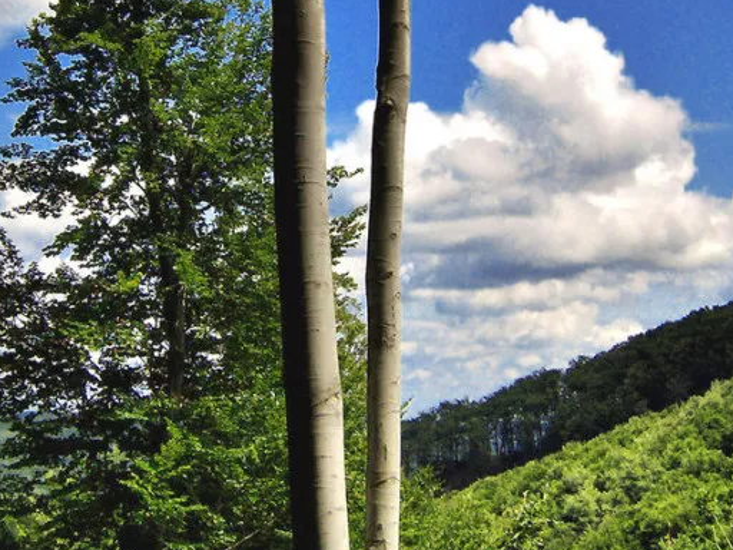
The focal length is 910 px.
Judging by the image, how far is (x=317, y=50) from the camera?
221 centimetres

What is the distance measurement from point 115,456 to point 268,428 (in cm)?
196

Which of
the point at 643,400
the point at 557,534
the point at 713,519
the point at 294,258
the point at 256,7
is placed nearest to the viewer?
the point at 294,258

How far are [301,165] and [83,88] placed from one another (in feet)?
33.1

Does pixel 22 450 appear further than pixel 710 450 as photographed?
No

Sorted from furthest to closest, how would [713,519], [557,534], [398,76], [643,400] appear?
1. [643,400]
2. [557,534]
3. [713,519]
4. [398,76]

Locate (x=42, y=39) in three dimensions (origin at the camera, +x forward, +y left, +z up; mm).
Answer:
(11566, 4237, 3073)

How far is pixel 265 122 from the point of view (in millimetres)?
11946

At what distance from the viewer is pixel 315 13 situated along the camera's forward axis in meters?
2.22

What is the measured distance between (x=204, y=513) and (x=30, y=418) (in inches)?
102

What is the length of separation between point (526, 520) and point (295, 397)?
7.67 meters

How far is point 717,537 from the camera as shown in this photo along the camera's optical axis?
6.50 metres

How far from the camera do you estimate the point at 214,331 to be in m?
11.9

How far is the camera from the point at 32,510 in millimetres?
10854

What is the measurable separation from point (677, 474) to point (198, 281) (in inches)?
693

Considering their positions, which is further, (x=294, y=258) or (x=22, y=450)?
(x=22, y=450)

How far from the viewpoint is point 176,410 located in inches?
427

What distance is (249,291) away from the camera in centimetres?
1165

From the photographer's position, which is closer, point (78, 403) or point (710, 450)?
point (78, 403)

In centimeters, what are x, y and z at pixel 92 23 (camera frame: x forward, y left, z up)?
(1159, 357, 326)

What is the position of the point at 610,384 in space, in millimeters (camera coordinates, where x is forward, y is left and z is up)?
(57359, -14620, -6659)

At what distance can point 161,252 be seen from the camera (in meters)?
11.3

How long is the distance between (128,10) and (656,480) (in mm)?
19183
